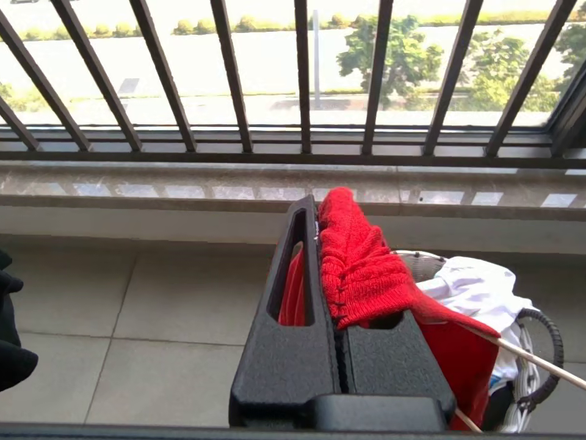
**Give an estimate of the distance between the point at [199, 396] and the polished sill seen at [139, 189]. Reply in plain English.**
Going straight from the point at [199, 396] to the polished sill seen at [139, 189] covers 49.9 centimetres.

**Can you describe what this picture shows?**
A black gripper holds a red fabric item with a knitted cuff above a tiled floor, with a container holding white cloth to the right and a barred window looking out on trees and a road behind.

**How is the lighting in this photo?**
Daylight comes through the window, and the view outside looks overexposed.

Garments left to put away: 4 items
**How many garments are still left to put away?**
4 items

**Depth reading at the point at [342, 168]? Reply in plain English.**
From where the picture was taken, the point at [342, 168] is about 90.9 centimetres away.

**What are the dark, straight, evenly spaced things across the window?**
Window bars or railings

